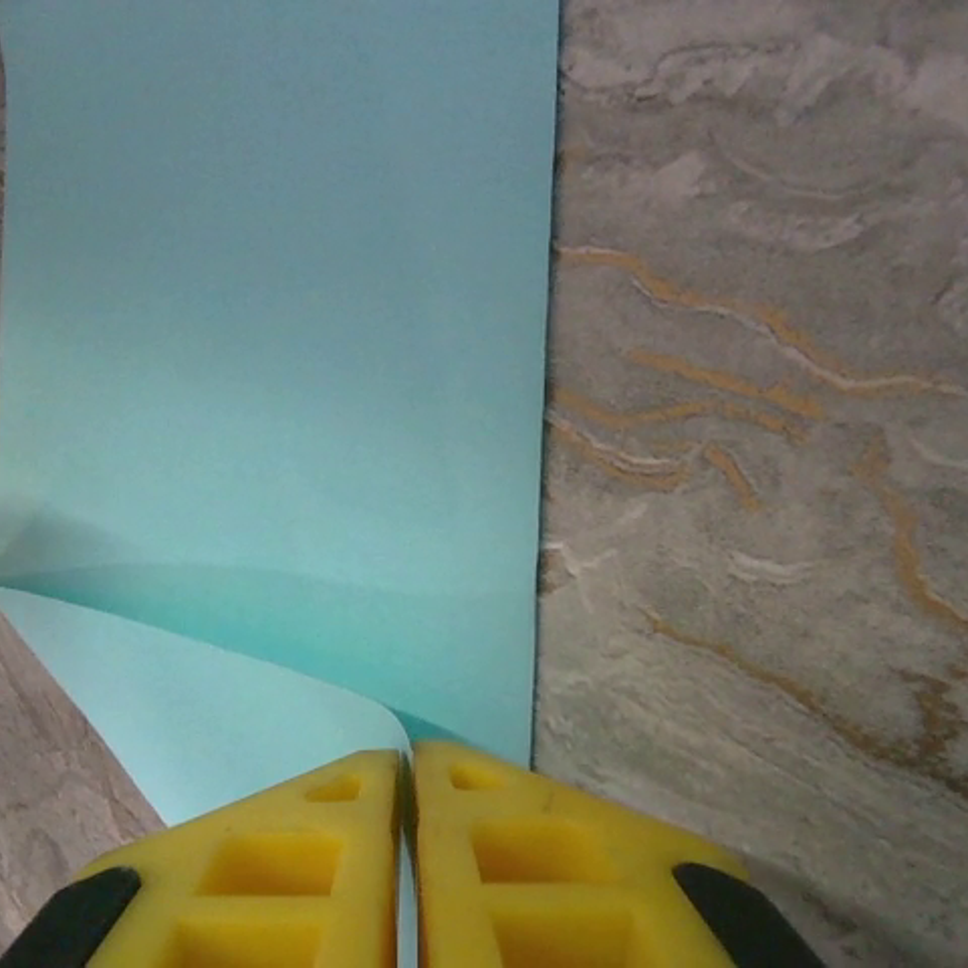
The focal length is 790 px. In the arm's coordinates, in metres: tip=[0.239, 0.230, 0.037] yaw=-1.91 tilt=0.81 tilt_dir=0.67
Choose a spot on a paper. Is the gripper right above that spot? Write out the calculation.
Paper: pixel (277, 257)
Spot straight below the gripper: (509, 731)
Offset right in the image ≈ -0.040 m
Offset up in the image ≈ 0.072 m
Image right, in the arm's axes = (cos(yaw), sin(yaw)) = (cos(-1.91), sin(-1.91)) = (-0.333, -0.943)
Image up, in the arm's axes = (-sin(yaw), cos(yaw)) = (0.943, -0.333)
Move = offset right · image right + offset up · image up = -0.040 · (-0.333, -0.943) + 0.072 · (0.943, -0.333) = (0.081, 0.014) m
Goal = tip + move = (0.239, 0.230) + (0.081, 0.014) = (0.320, 0.244) m
Distance to move = √(0.081² + 0.014²) = 0.082 m
Lined up (within 0.02 m)? 0.082 ≥ 0.02, so no
